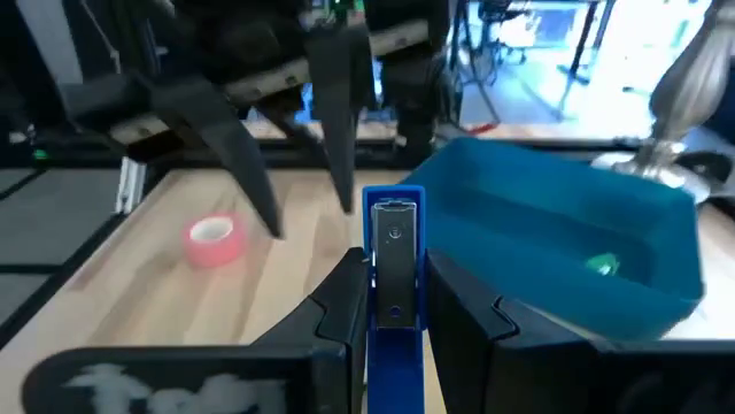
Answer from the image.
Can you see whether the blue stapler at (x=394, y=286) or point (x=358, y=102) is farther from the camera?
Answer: point (x=358, y=102)
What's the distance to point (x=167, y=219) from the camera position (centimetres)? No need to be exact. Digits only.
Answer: 45
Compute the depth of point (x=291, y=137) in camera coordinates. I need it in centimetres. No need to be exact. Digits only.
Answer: 55
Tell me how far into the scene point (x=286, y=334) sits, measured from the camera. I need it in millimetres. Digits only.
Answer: 61
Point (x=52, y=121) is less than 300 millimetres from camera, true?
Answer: no
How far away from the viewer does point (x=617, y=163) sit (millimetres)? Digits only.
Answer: 477
